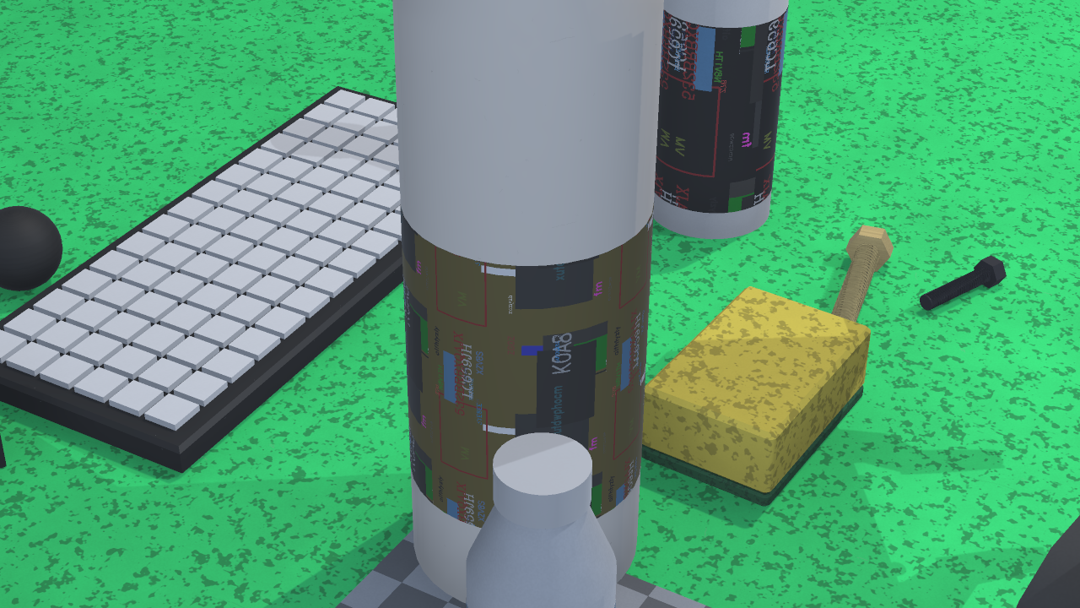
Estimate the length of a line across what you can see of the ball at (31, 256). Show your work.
Physical size ≈ 3.8 cm
Endpoints: (31, 208), (31, 289)
Apparent size = 289 - 208 = 81 px
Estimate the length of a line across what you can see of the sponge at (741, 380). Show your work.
Physical size ≈ 6.9 cm
Endpoints: (693, 339), (818, 446)
Apparent size = √((818 - 693)² + (446 - 339)²) = 165 px
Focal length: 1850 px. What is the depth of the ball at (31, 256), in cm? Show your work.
Distance = focal length × physical size / apparent size = 1850 × 3.8 / 81 = 86.8 cm
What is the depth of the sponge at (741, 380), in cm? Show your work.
Distance = focal length × physical size / apparent size = 1850 × 6.9 / 165 = 77.4 cm
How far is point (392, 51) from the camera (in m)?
1.086
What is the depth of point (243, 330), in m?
0.820
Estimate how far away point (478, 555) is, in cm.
56.9
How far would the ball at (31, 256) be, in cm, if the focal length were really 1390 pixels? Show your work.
Distance = focal length × physical size / apparent size = 1390 × 3.8 / 81 = 65.2 cm
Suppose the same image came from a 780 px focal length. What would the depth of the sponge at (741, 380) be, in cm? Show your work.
Distance = focal length × physical size / apparent size = 780 × 6.9 / 165 = 32.6 cm
